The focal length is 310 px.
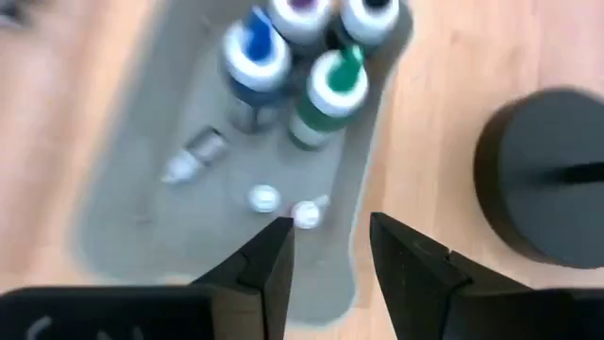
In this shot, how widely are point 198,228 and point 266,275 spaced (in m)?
0.162

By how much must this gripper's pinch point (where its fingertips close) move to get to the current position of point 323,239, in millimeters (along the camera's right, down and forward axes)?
(4, 31, 115)

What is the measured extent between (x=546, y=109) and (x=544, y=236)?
0.100 m

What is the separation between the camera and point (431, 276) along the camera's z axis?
6.5 cm

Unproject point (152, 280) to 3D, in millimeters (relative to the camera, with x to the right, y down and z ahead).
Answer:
(-101, 72, 203)

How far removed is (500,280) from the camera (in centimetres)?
6.0

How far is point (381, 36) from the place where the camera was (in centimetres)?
15.0

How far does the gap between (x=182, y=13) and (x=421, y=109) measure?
0.662 ft

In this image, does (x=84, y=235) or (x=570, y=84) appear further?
(x=570, y=84)

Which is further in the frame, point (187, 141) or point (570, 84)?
point (570, 84)

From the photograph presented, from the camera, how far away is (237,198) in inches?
8.59

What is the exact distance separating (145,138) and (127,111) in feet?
0.074

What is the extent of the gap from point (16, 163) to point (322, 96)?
0.208 metres

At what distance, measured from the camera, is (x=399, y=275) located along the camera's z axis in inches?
3.20

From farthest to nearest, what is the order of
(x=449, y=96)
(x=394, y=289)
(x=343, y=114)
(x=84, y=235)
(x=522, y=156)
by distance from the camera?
(x=449, y=96) → (x=522, y=156) → (x=84, y=235) → (x=343, y=114) → (x=394, y=289)

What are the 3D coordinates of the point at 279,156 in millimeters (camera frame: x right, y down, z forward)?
(-18, -11, 227)

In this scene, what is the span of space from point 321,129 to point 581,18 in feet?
1.021

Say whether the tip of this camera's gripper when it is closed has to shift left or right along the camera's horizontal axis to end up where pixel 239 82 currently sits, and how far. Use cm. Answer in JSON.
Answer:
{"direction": "left", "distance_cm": 4.0}

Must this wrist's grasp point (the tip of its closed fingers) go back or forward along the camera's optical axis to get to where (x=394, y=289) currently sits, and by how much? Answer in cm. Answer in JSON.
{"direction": "back", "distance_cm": 2.5}

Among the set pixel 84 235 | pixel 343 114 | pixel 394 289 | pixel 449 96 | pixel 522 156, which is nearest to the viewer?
pixel 394 289

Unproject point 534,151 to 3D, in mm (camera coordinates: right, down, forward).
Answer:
(178, -16, 233)

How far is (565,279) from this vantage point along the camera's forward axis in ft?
0.840

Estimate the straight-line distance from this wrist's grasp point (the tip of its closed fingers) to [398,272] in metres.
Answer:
0.032

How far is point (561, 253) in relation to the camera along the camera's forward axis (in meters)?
0.226

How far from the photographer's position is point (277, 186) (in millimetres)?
224

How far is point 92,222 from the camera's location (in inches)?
7.95
